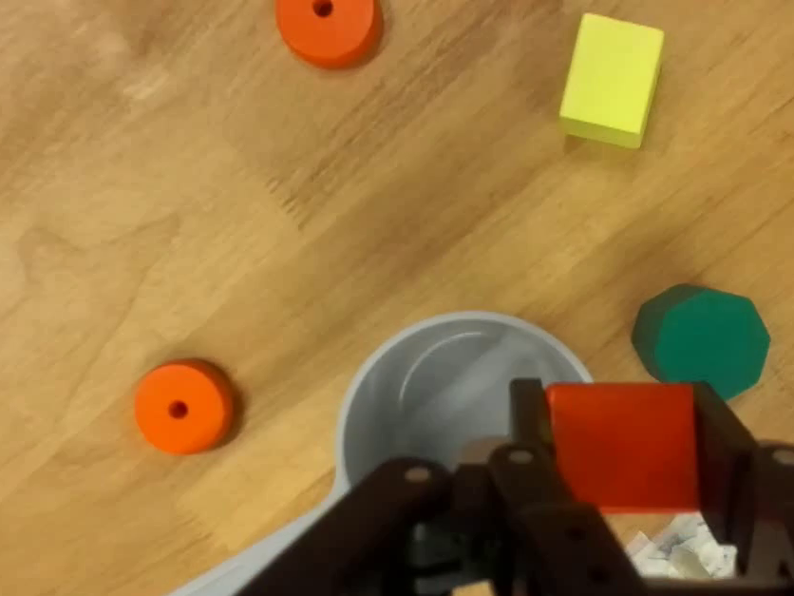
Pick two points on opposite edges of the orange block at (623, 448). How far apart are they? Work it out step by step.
Real size ~ 2.9 cm
Edges: (621, 383), (625, 513)
Apparent size = sqrt((625 - 621)**2 + (513 - 383)**2) = 130 px
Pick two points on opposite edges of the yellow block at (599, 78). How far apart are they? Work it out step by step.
Real size ~ 3.0 cm
Edges: (568, 71), (655, 91)
Apparent size = sqrt((655 - 568)**2 + (91 - 71)**2) = 89 px
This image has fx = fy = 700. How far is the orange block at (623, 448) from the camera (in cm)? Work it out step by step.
Distance = focal length * real size / apparent size = 700 * 2.9 / 130 = 15.6 cm
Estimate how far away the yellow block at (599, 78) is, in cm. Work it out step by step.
Distance = focal length * real size / apparent size = 700 * 3.0 / 89 = 23.6 cm
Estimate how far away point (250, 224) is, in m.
0.270
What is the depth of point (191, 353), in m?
0.276
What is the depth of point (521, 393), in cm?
15.6
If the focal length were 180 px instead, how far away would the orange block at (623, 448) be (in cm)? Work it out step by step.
Distance = focal length * real size / apparent size = 180 * 2.9 / 130 = 4.0 cm
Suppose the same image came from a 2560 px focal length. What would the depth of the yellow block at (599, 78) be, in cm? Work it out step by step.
Distance = focal length * real size / apparent size = 2560 * 3.0 / 89 = 86.3 cm
